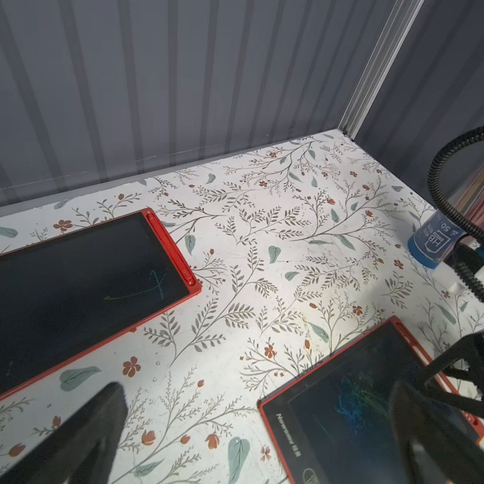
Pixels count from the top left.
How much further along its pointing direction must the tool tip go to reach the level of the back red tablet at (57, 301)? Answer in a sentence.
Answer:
Moving straight along its axis, the tool tip reaches the level of the back red tablet at (57, 301) after 16.3 centimeters.
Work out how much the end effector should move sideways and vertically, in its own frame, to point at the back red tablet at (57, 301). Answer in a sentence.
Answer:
To line the gripper up with the back red tablet at (57, 301) in its own frame, it should move 20.5 centimeters left and 9.2 centimeters down.
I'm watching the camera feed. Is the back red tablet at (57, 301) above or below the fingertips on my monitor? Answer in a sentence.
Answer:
In the frame, the back red tablet at (57, 301) is above the fingertips.
